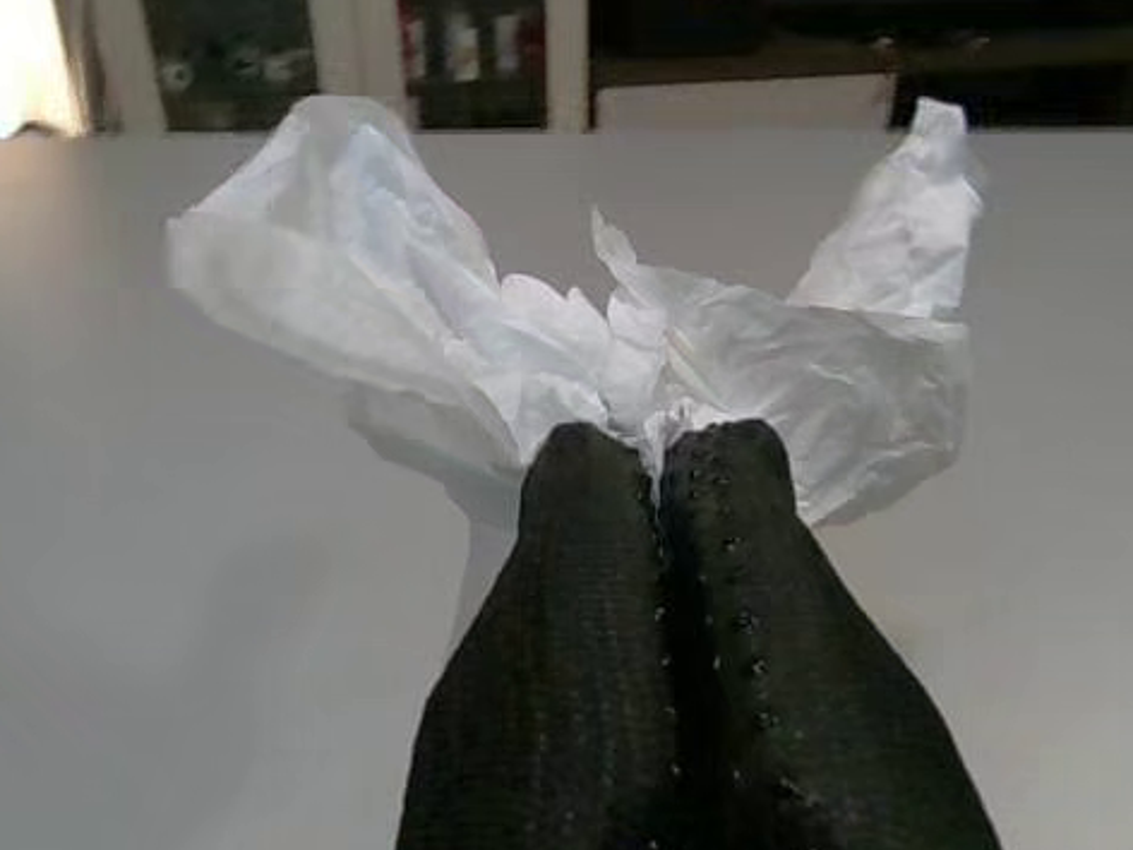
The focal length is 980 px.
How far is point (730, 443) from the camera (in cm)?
9.0
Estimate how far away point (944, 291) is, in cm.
13.5
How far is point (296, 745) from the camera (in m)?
0.187
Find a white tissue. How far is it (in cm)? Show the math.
Location: (330, 253)
Edge pixels: (207, 310), (953, 313)
Span in pixels = √((953 − 207)² + (313 − 310)²) = 746 px
Real span ≈ 9.7 cm
Distance = focal length × real span ÷ span in pixels = 980 × 9.7 ÷ 746 = 12.7 cm
